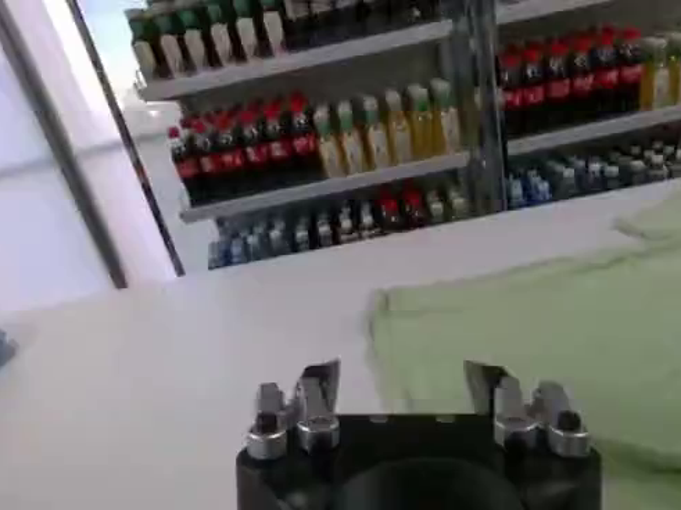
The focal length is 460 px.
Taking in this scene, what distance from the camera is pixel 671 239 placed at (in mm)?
500

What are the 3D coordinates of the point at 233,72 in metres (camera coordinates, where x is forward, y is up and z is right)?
(1.292, 0.504, -0.292)

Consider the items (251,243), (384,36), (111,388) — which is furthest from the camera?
(251,243)

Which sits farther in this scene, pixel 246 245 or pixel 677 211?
pixel 246 245

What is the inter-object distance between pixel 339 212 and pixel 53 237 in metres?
1.404

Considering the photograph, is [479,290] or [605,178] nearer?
[479,290]

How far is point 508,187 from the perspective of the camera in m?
1.302

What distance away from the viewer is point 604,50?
126.2 centimetres

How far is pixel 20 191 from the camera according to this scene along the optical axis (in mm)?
2078

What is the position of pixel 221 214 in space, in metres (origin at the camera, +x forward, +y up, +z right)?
(1.422, 0.124, -0.358)

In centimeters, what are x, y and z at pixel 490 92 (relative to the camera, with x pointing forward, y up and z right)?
(118.9, 43.2, 39.8)

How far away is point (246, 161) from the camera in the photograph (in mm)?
1389

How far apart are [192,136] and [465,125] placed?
802mm

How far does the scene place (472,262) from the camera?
563 millimetres

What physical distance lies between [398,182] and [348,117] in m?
0.327

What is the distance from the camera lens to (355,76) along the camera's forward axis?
1.571 metres

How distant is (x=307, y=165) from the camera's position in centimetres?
140.9

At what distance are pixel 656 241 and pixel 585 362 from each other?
0.240 metres

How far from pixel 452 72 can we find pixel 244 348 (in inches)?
43.13

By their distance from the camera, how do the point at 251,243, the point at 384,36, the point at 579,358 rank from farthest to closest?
the point at 251,243, the point at 384,36, the point at 579,358

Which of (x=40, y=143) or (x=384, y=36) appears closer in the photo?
(x=384, y=36)

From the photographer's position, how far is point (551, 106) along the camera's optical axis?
4.338 feet

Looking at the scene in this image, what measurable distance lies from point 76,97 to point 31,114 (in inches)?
7.84
